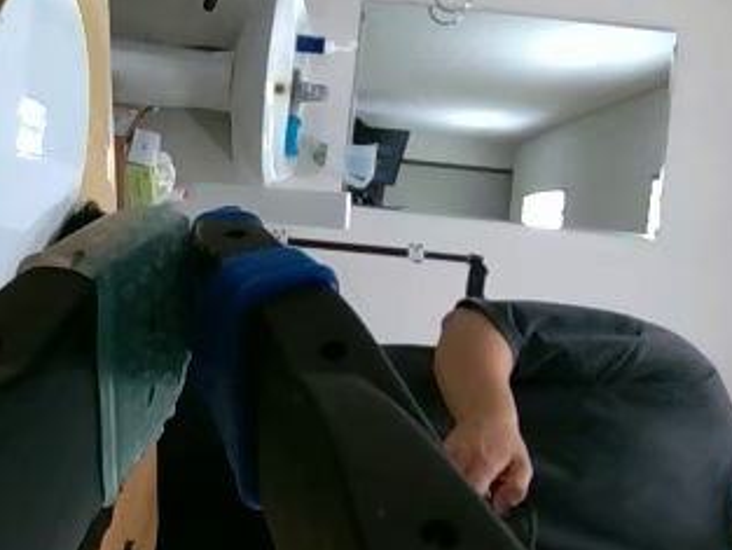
**What depth does the camera see the dark shirt at (611, 457) at?**
about 1.07 metres

**The surface at (585, 186) — depth?**
about 2.75 metres

**how far between the dark shirt at (611, 457) and the surface at (646, 202)**
about 1.76 metres

**What is the true 3D distance from the surface at (585, 186) to the surface at (677, 179)?**
about 0.25 metres

